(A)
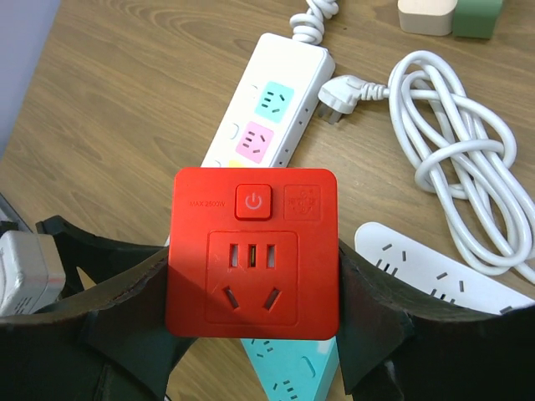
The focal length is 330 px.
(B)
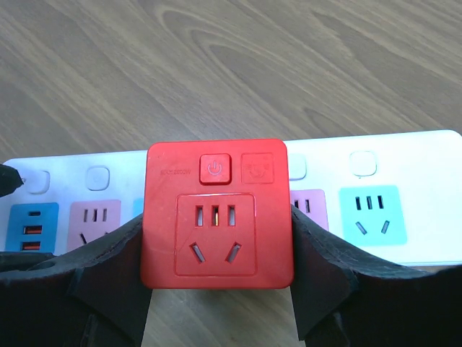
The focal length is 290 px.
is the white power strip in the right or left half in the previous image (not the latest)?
right

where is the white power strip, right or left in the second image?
right

